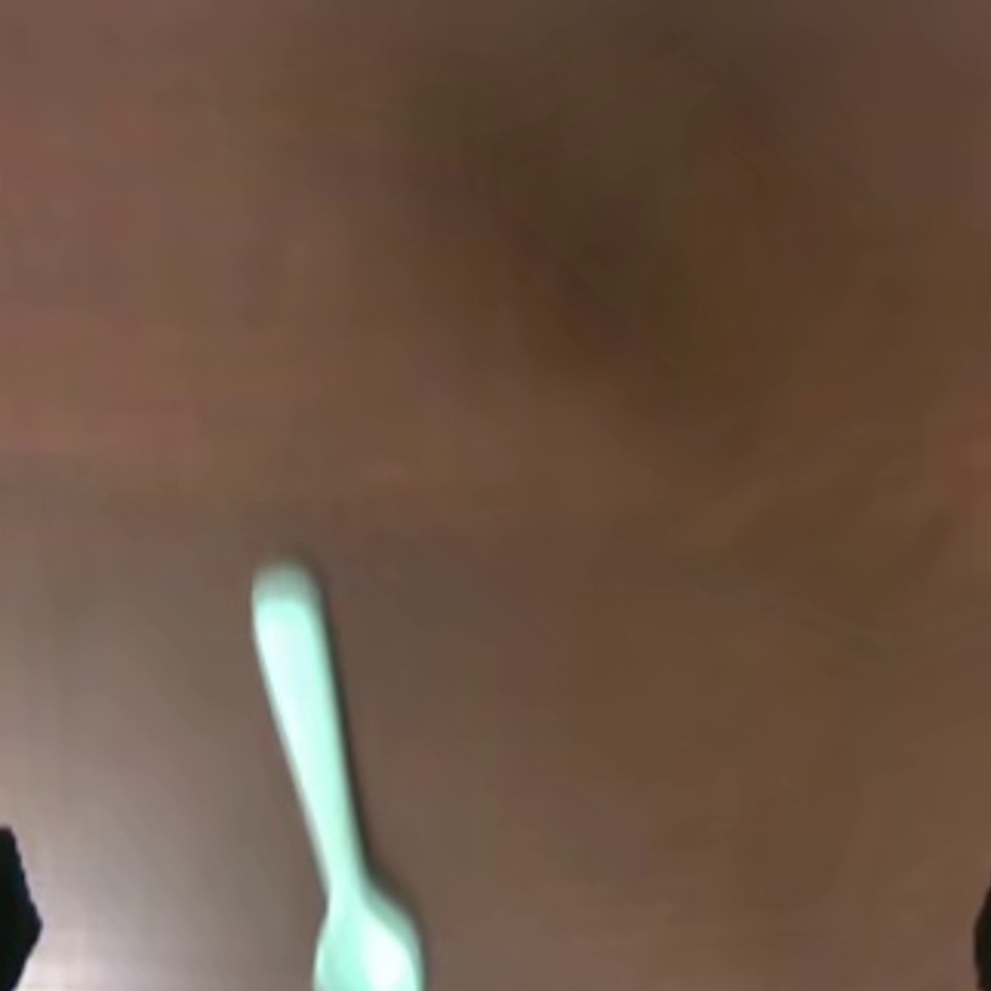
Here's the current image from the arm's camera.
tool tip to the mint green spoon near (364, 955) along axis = 17.5 centimeters
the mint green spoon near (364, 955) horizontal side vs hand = left
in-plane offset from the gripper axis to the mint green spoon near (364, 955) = 4.3 centimeters left, then 19.1 centimeters down
